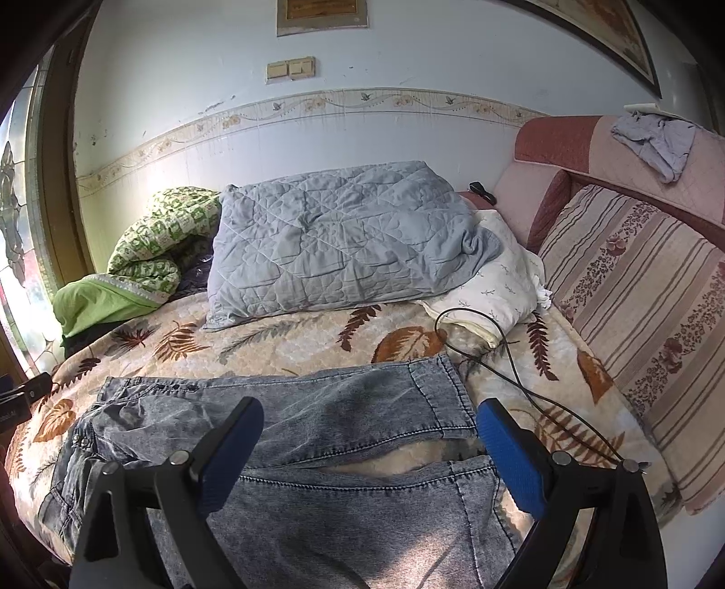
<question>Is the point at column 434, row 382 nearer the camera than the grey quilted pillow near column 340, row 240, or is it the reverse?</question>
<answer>the point at column 434, row 382</answer>
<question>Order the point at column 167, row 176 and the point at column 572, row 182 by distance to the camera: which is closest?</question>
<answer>the point at column 572, row 182</answer>
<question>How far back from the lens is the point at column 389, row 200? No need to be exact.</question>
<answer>approximately 23 inches</answer>
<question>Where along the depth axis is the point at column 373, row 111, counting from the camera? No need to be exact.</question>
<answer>approximately 29 inches</answer>
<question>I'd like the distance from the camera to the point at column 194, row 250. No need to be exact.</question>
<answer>approximately 29 inches</answer>
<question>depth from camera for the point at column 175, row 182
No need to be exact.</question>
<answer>approximately 30 inches</answer>
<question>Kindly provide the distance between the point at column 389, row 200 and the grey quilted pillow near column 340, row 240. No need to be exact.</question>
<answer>approximately 6 inches</answer>
